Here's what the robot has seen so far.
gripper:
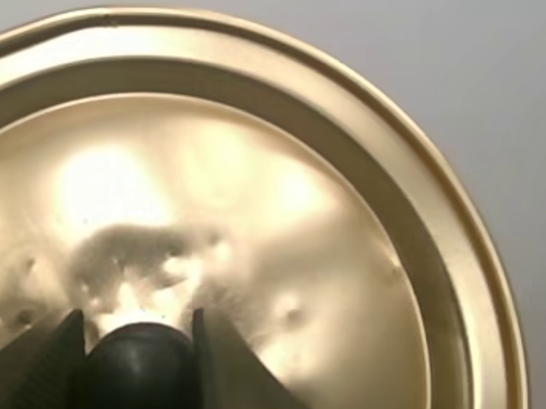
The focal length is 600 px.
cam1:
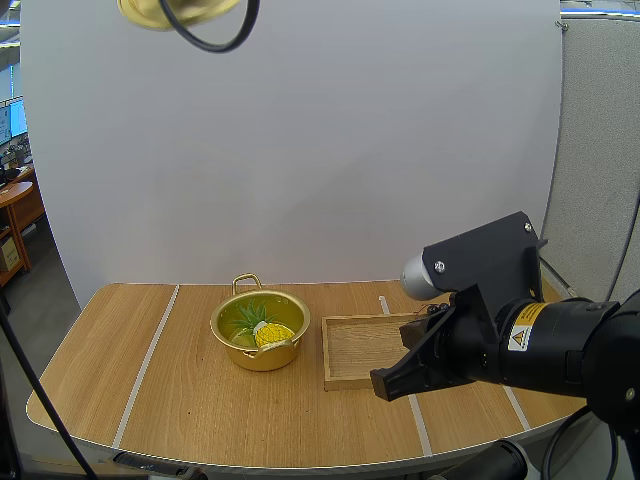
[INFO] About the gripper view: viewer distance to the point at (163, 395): 11.3 cm
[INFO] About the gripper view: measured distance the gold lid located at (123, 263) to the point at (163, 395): 3.4 cm
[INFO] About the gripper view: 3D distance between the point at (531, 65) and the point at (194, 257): 36.9 cm
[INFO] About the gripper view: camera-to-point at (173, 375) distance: 11.4 cm
